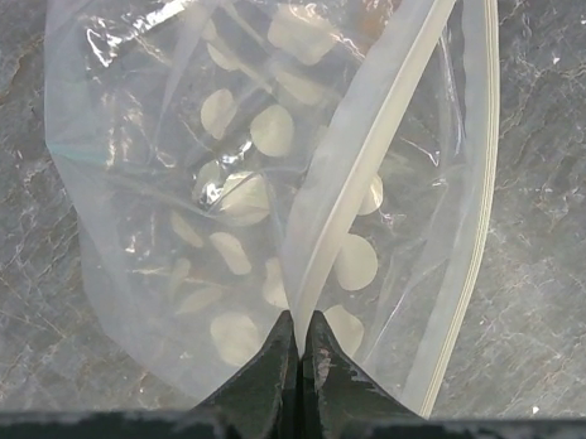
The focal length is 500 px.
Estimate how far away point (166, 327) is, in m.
0.329
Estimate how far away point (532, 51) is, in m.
0.296
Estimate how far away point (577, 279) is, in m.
0.317
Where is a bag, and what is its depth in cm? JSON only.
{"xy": [272, 121], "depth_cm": 30.4}
